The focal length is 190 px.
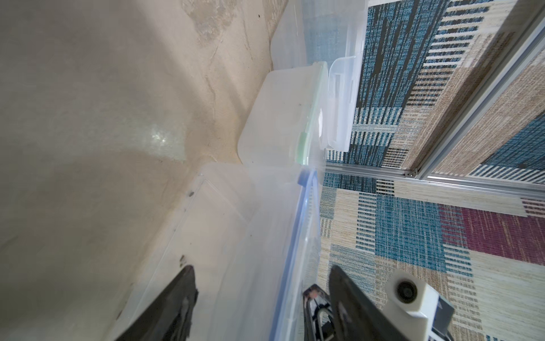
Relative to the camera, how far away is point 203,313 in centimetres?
16.8

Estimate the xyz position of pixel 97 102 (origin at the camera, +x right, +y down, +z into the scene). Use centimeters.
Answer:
(-7.4, -2.6, 8.4)

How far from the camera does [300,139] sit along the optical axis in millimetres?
156

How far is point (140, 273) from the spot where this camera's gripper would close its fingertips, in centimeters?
7.3

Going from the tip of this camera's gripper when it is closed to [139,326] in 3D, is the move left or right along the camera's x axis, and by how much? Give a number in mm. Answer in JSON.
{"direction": "left", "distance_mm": 35}

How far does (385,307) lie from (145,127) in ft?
0.868

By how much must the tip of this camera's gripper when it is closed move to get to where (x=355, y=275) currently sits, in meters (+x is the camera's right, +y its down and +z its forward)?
(0.308, 0.296, 0.546)

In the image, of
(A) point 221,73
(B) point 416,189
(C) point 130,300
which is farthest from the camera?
(B) point 416,189

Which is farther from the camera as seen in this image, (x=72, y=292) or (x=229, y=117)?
(x=229, y=117)

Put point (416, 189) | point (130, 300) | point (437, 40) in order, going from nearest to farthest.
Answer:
point (130, 300)
point (437, 40)
point (416, 189)

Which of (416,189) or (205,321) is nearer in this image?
(205,321)

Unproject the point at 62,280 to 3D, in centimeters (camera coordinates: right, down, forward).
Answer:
(-8.3, 4.5, 7.8)

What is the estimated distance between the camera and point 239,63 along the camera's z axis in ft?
0.608

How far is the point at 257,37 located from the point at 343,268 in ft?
2.309

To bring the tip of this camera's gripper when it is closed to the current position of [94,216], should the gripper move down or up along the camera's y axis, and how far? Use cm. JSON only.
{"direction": "up", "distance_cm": 2.9}

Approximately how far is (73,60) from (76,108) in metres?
0.018

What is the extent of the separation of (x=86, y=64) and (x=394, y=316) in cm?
29.4

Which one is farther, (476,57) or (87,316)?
(476,57)

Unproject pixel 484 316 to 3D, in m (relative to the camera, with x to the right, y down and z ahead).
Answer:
(0.600, 0.383, 0.520)

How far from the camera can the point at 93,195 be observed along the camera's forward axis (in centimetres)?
8.6

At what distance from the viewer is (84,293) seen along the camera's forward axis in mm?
85

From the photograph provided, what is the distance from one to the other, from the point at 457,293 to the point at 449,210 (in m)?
0.237

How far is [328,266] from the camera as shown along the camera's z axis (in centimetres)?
67.4

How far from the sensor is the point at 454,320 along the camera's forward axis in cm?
52.8

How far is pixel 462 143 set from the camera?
553mm

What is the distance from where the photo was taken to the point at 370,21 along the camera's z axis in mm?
389

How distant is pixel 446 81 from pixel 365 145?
0.911 feet
